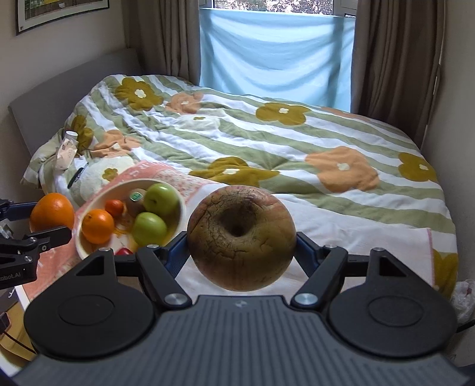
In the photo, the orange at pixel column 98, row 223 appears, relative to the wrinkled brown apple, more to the left.
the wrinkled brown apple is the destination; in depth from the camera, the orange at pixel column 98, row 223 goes closer
